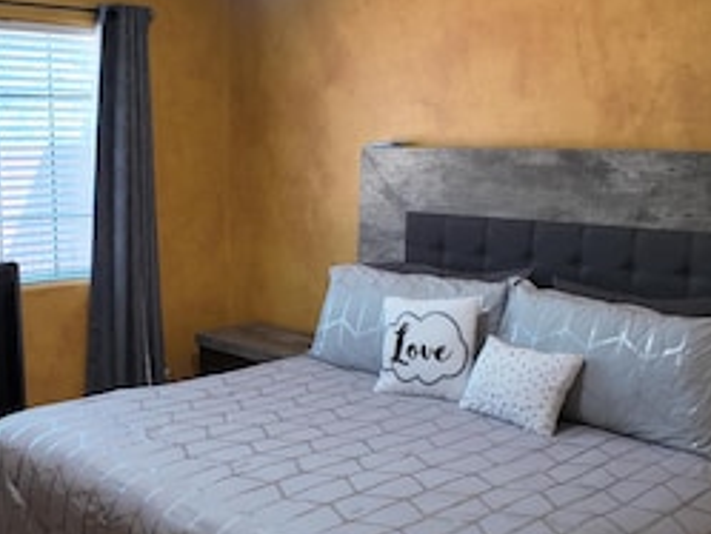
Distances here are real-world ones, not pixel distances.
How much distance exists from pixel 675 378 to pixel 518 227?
1041mm

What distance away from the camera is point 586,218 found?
3739 millimetres

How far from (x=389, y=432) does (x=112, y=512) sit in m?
0.96

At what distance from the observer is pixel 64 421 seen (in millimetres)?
3041

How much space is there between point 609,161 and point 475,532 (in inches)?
71.6

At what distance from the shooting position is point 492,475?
272cm

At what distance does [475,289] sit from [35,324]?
2.14 metres

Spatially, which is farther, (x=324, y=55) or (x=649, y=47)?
(x=324, y=55)

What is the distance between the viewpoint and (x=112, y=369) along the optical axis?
4.61 m

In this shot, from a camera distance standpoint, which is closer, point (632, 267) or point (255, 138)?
point (632, 267)

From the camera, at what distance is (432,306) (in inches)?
142

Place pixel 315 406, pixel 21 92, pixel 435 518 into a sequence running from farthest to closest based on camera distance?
pixel 21 92 → pixel 315 406 → pixel 435 518

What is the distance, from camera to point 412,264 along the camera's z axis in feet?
13.9

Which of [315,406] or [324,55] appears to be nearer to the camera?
[315,406]

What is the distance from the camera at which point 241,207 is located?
5.18 metres

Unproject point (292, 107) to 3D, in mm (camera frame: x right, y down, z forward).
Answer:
(-329, -802, 4868)

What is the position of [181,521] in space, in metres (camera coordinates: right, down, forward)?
(-0.45, 0.66, 2.40)

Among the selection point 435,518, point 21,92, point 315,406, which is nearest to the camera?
point 435,518

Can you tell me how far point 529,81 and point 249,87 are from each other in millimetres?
1685

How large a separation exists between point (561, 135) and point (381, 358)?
113cm

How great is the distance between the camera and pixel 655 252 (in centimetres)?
357

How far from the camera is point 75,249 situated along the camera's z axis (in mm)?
4643

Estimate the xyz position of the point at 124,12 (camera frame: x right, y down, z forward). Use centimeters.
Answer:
(-110, -119, 448)
